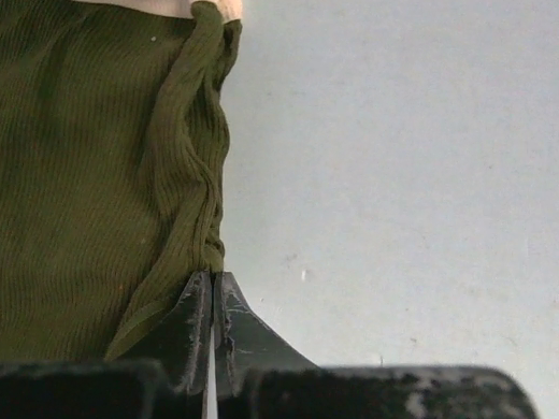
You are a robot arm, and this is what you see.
Looking at this photo, is the point at (146, 115) or the point at (245, 319) farther from where the picture was taken? -> The point at (146, 115)
Answer this for the image: the point at (524, 327) closer to the camera than the underwear @ (52, 183)? True or false? -> True
Find out if the point at (406, 235) is farther than 200 mm from the camera
True or false? -> False
Length of the straight line joining the point at (524, 327) and the point at (300, 285)? -> 63 mm
The point at (300, 285): more than 70 mm from the lens or not? True or false? -> True
